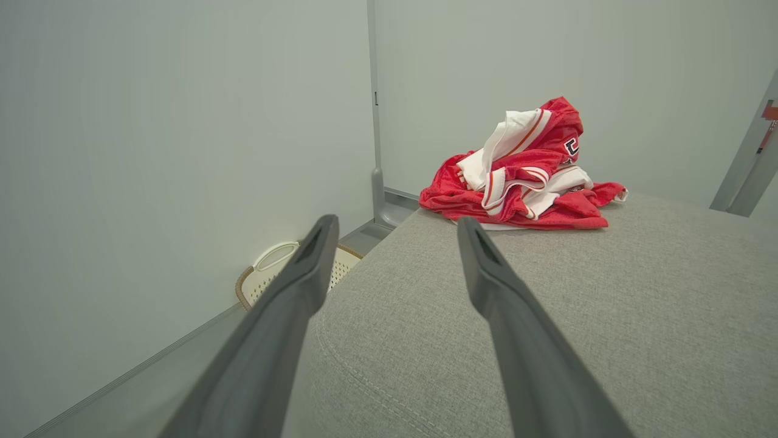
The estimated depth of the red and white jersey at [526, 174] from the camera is 36.7 cm.
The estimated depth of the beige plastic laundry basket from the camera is 63.7 cm.
